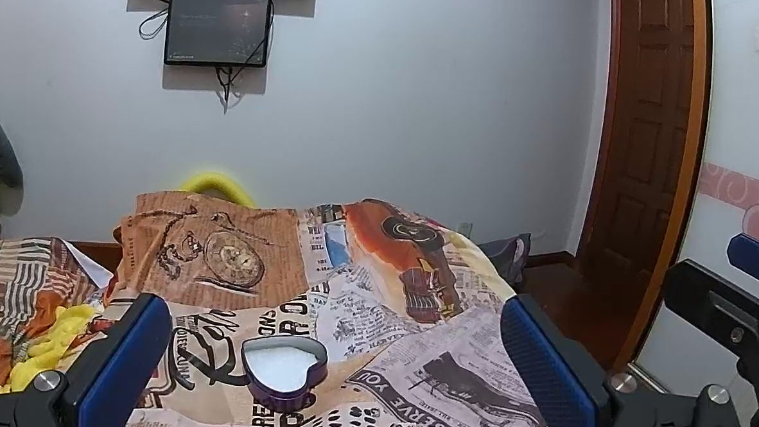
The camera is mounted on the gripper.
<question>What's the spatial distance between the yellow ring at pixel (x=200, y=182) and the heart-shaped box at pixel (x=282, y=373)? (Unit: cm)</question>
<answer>125.4 cm</answer>
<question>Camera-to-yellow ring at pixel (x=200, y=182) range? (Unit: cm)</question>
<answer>153.7 cm</answer>
